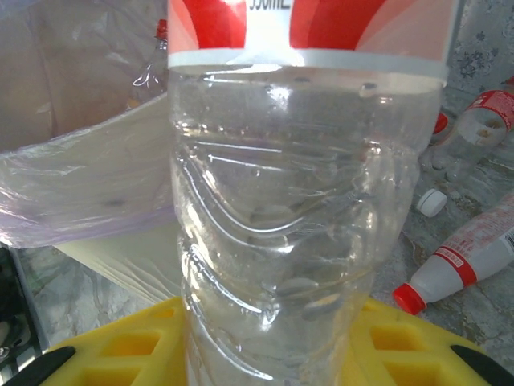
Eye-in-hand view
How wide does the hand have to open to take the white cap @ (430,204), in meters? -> approx. 0.028 meters
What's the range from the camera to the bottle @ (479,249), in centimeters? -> approx. 31.1 centimeters
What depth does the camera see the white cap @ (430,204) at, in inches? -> approx. 14.3 inches
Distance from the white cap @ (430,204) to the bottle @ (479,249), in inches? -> approx. 2.8 inches
